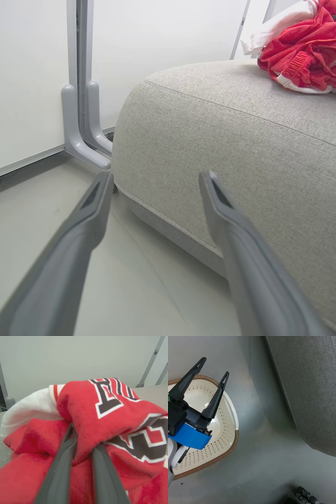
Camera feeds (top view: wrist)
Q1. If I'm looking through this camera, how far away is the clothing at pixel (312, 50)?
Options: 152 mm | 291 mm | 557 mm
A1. 291 mm

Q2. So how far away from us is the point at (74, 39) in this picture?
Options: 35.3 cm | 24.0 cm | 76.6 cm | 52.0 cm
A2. 52.0 cm

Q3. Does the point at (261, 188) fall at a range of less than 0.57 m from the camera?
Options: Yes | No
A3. Yes

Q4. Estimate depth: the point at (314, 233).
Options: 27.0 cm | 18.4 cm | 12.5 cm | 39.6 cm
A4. 27.0 cm

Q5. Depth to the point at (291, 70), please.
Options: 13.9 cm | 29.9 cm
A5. 29.9 cm

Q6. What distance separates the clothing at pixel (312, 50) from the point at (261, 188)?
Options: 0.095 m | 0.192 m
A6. 0.192 m

